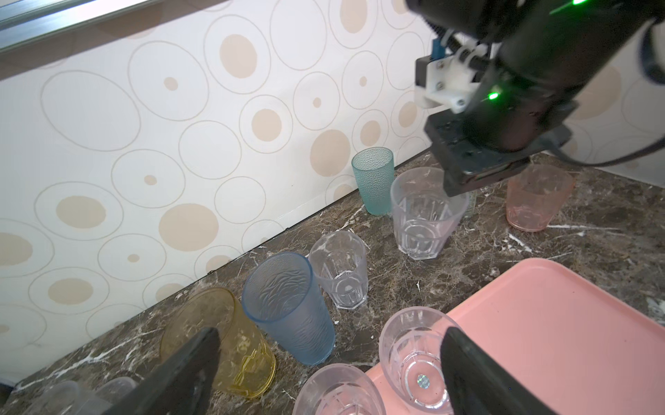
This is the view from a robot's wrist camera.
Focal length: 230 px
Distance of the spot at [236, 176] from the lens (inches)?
Approx. 18.7 in.
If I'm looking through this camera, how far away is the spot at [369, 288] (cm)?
Approx. 38.1 cm.
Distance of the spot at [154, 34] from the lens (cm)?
Approx. 33.1 cm.
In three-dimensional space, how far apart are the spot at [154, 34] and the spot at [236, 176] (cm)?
Approx. 23.2 cm.
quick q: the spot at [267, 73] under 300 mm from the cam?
No.
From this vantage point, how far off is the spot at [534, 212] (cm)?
Approx. 34.6 cm.
